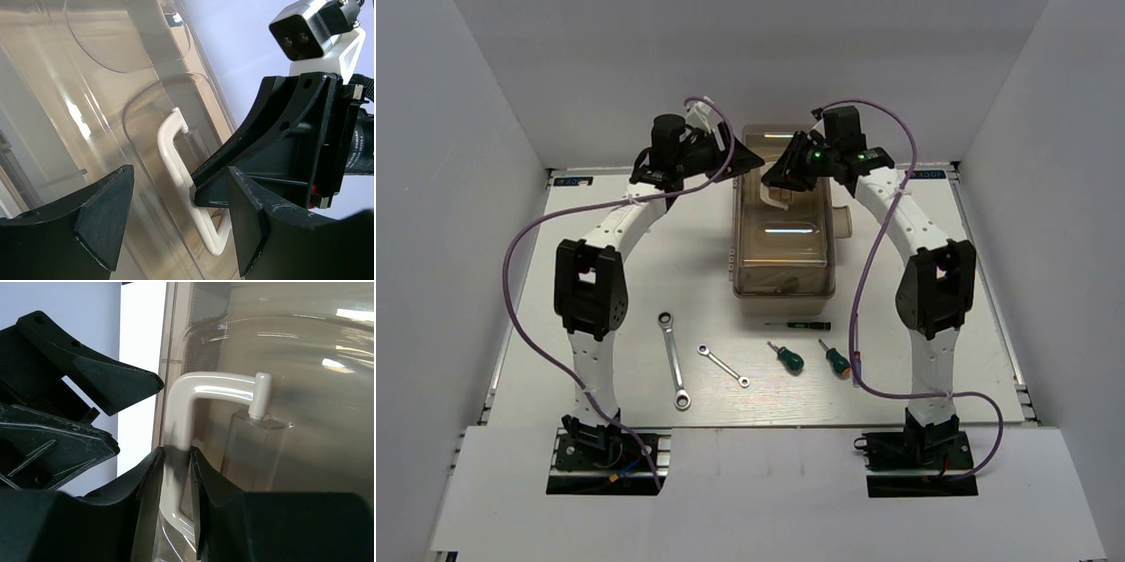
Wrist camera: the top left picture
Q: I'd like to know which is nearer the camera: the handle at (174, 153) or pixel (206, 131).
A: The handle at (174, 153).
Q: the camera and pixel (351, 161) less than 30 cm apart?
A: Yes.
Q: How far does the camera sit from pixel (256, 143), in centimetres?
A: About 17.4 cm.
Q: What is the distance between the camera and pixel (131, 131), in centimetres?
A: About 17.2 cm.
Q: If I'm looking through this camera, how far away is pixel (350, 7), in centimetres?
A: About 17.0 cm.
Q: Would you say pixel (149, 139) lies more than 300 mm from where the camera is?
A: No.
